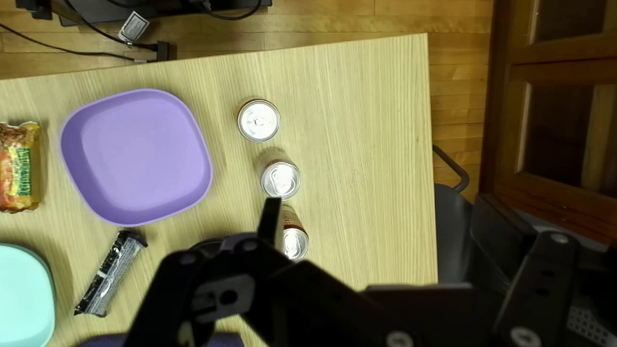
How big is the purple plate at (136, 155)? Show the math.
Actual size: about 18.6 cm
Edges: (113, 95), (159, 219)
Apparent size = sqrt((159 - 113)^2 + (219 - 95)^2) = 132 px
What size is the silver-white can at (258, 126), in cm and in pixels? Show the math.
Actual size: about 5.5 cm
Edges: (258, 99), (258, 142)
Apparent size = 142 - 99 = 43 px
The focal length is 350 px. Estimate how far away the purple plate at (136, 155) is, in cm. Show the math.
Distance = focal length * actual size / apparent size = 350 * 18.6 / 132 = 49.3 cm
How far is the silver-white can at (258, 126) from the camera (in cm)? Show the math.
Distance = focal length * actual size / apparent size = 350 * 5.5 / 43 = 44.8 cm
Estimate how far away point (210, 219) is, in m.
0.568
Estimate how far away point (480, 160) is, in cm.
150.2
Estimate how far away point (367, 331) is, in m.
0.071
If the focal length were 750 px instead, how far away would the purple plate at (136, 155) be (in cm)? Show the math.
Distance = focal length * actual size / apparent size = 750 * 18.6 / 132 = 105.7 cm
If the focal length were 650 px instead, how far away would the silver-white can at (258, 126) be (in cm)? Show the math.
Distance = focal length * actual size / apparent size = 650 * 5.5 / 43 = 83.1 cm
